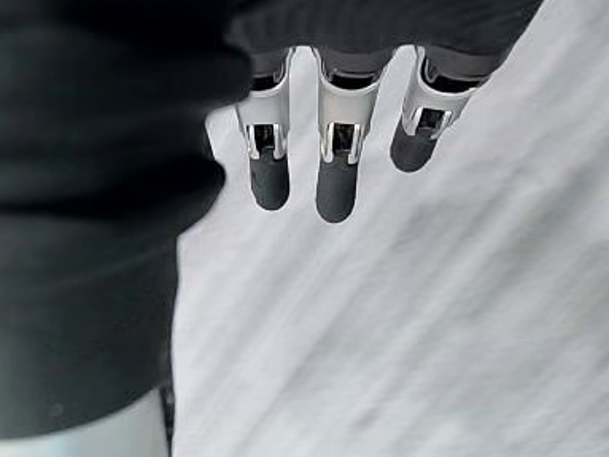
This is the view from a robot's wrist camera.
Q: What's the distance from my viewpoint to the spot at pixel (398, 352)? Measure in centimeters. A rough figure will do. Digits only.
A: 63
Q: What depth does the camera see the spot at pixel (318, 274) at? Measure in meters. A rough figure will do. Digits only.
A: 0.70
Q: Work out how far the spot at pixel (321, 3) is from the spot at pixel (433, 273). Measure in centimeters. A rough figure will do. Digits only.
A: 56
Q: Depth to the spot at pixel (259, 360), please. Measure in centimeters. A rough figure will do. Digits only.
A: 76
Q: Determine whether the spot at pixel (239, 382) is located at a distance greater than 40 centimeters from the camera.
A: Yes.
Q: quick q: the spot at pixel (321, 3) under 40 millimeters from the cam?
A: No.
